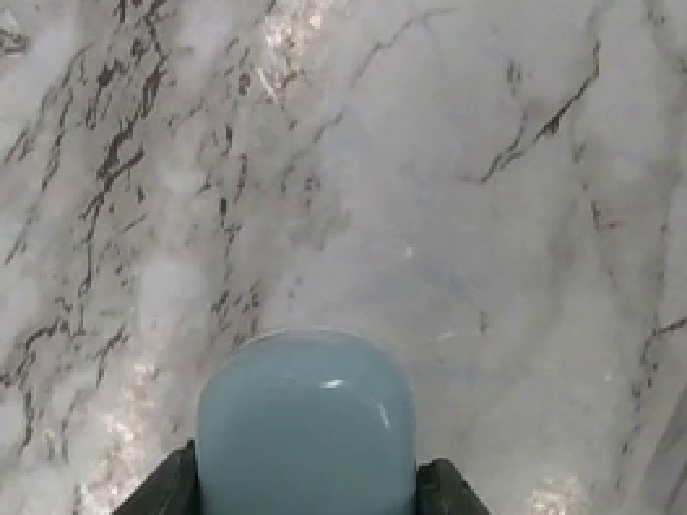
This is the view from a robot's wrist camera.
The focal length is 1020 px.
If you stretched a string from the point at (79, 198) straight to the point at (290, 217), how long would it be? Around 3.3 cm.
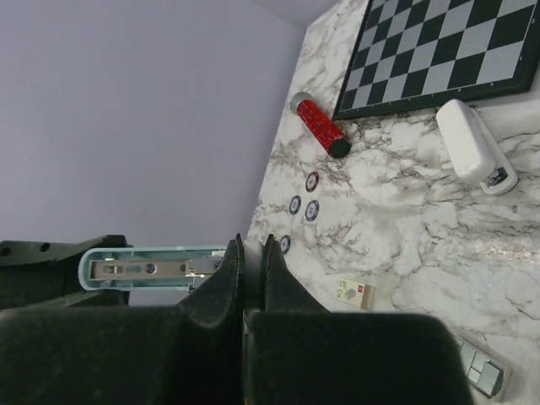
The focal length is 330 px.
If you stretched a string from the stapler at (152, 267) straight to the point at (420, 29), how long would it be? Around 44.4 cm.
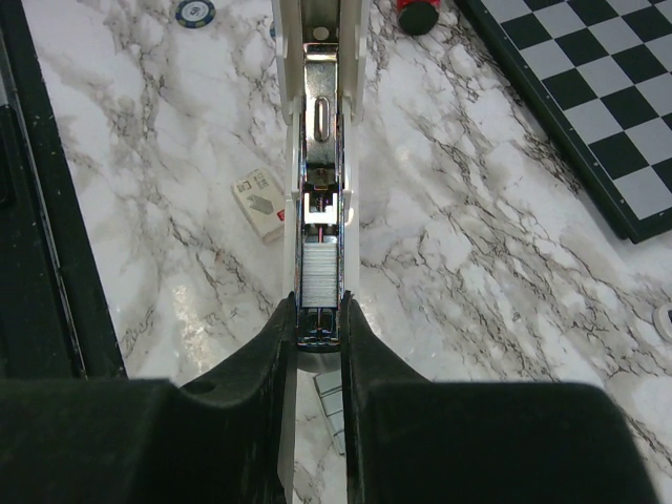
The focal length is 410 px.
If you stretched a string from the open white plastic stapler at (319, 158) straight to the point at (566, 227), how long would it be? Around 26.5 cm.
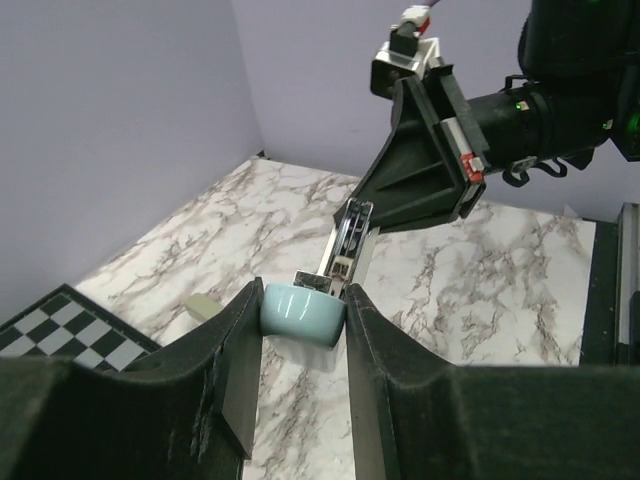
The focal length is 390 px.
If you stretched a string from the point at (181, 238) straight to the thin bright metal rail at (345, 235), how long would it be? Around 53.9 cm.
